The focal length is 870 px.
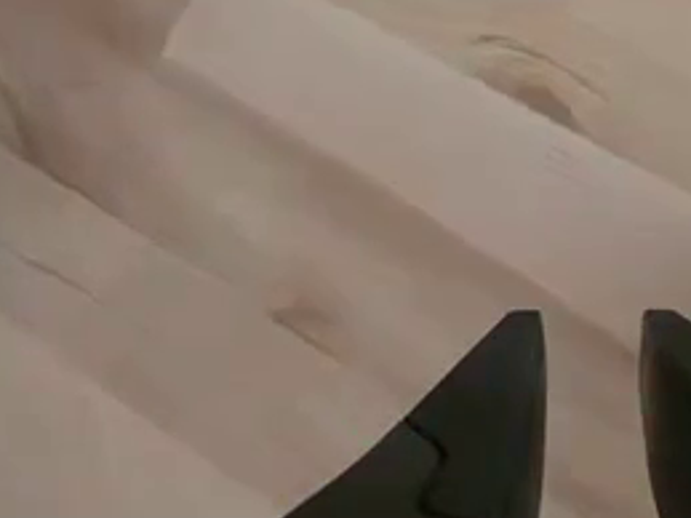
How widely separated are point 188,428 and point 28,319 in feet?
0.22

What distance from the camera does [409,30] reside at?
259 millimetres

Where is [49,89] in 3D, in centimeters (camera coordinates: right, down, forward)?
(-9.4, -5.6, 30.4)

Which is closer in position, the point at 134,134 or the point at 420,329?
the point at 420,329

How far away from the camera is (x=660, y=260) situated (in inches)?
8.99

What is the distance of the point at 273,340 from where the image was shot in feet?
0.89

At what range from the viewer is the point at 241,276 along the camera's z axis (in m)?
0.28

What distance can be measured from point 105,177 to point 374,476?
0.24 metres

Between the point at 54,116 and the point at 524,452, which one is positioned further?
the point at 54,116

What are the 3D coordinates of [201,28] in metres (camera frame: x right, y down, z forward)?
(-0.044, -0.074, 0.285)

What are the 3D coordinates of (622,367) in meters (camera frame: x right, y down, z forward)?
(0.076, 0.030, 0.231)

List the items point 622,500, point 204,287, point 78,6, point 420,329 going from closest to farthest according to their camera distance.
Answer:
point 622,500 < point 420,329 < point 204,287 < point 78,6

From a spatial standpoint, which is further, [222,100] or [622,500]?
[222,100]

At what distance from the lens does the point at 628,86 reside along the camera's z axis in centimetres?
23.3

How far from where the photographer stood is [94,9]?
0.982 feet

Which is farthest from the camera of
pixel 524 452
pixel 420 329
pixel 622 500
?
pixel 420 329

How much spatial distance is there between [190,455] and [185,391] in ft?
0.06

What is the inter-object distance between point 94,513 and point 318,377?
8.3 centimetres

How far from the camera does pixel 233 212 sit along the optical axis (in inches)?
10.90

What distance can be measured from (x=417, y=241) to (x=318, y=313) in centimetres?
3.7

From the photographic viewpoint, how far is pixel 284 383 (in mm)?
268

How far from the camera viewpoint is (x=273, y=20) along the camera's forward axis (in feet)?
0.90
